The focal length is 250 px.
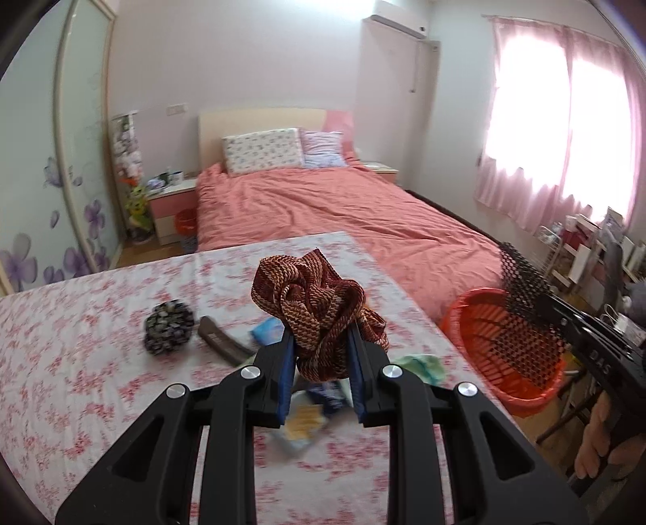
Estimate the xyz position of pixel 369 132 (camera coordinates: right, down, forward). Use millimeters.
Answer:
(539, -1481, 2500)

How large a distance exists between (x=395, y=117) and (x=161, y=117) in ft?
8.25

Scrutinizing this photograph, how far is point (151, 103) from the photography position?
4.609ft

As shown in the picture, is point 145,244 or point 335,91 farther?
point 335,91

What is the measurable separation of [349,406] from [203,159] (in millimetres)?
2175

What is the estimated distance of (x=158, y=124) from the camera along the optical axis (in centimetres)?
154.7

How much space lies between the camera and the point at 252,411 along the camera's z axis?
0.202 feet

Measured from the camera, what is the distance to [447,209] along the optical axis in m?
2.71

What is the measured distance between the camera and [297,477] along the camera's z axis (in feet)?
0.56

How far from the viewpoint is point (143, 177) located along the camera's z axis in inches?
66.32

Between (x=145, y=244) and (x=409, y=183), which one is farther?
(x=409, y=183)

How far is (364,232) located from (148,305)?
98.8 cm

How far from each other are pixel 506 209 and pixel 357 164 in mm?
1606

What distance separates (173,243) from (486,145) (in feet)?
10.36

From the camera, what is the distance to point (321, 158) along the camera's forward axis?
2105 mm

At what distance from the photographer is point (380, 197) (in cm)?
160.7

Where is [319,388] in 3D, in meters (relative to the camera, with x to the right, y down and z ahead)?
(-0.003, 0.123, 0.225)

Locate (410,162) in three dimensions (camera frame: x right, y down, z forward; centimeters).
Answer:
(118.5, -134.6, 297.9)

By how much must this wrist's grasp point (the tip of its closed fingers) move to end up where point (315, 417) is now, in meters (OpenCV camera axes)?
(-0.006, 0.116, 0.081)

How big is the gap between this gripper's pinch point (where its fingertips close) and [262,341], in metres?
0.19

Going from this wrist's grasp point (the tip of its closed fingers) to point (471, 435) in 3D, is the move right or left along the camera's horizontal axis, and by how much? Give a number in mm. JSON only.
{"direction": "right", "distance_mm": 37}

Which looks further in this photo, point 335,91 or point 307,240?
point 335,91

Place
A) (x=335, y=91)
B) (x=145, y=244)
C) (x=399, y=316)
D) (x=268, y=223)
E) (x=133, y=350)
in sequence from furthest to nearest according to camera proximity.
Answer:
(x=335, y=91) → (x=145, y=244) → (x=268, y=223) → (x=399, y=316) → (x=133, y=350)

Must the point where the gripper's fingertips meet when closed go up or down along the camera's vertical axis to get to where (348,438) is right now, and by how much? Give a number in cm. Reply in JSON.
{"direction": "down", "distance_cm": 14.5}

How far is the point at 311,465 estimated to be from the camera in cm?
18.4

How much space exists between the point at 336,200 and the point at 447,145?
1.99m

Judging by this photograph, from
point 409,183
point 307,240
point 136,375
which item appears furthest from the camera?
point 409,183
